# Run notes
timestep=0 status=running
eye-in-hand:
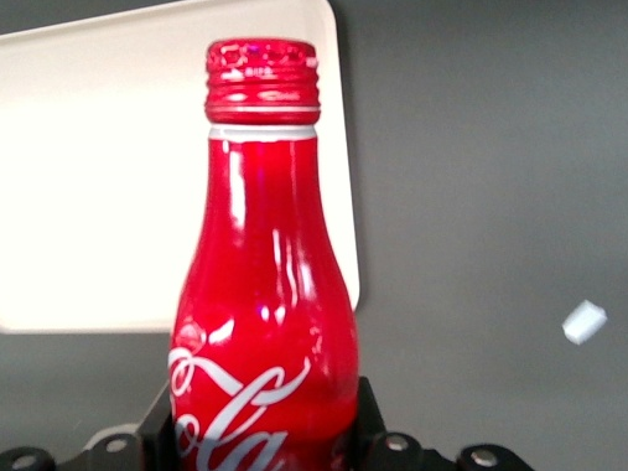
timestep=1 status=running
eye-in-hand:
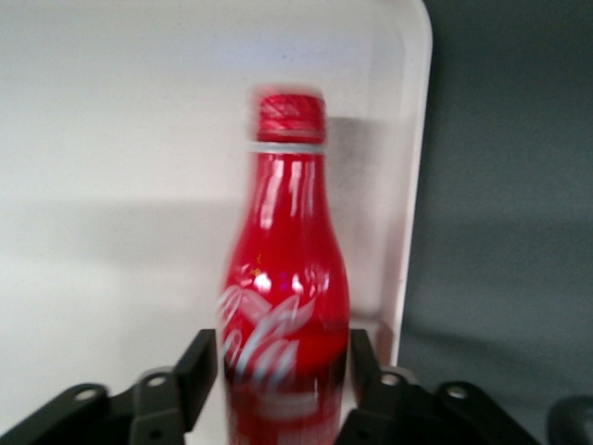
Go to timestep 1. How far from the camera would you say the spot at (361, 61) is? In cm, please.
It's roughly 16.6 centimeters from the lens.
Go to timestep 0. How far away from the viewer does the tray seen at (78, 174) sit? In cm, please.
The camera is 40.8 centimeters from the tray seen at (78, 174).
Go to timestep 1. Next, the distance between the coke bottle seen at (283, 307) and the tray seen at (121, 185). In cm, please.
roughly 12.5 centimeters
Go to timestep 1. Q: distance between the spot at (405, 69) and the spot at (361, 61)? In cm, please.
My estimate is 2.0 centimeters.
